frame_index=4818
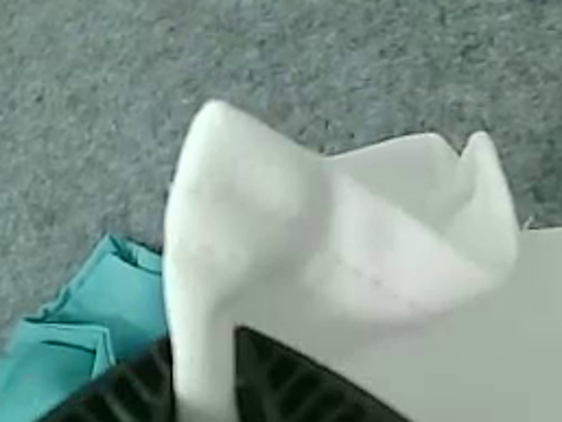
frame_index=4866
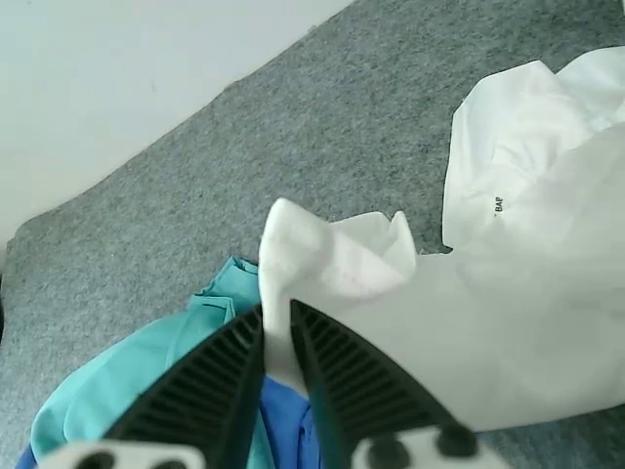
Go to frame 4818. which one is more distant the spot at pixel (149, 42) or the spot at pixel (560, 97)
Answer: the spot at pixel (149, 42)
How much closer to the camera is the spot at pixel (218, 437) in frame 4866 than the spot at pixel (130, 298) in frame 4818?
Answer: 25.9 centimeters
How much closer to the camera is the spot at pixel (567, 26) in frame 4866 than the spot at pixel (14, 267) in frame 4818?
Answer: 8.4 centimeters
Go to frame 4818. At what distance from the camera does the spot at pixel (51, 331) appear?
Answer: 33.4 centimeters
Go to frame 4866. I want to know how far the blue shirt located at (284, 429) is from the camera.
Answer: 25.7 centimeters
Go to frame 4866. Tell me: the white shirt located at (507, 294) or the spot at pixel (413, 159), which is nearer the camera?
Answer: the white shirt located at (507, 294)
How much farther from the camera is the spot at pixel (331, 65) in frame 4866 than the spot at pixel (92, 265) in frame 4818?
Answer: 6.3 centimeters
